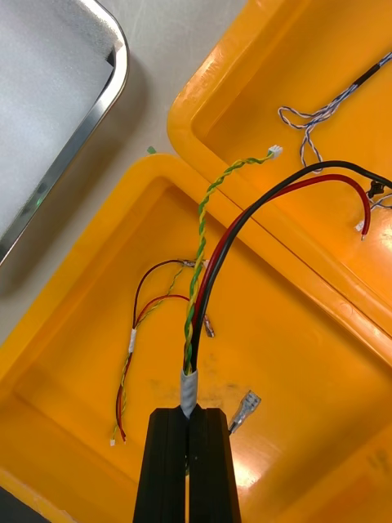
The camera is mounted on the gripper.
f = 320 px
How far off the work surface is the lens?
Roughly 28.5 cm.
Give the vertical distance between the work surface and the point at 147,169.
Roughly 7.2 cm.
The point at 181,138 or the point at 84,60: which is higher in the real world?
The point at 181,138.
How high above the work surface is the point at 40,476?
Roughly 6.4 cm.
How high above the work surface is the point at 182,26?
Roughly 0.0 cm.
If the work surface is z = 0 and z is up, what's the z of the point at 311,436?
Roughly 3.5 cm.
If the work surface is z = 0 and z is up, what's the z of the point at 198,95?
Roughly 7.2 cm.
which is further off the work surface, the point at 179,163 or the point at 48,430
The point at 179,163.
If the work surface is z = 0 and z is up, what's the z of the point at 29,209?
Roughly 3.2 cm.
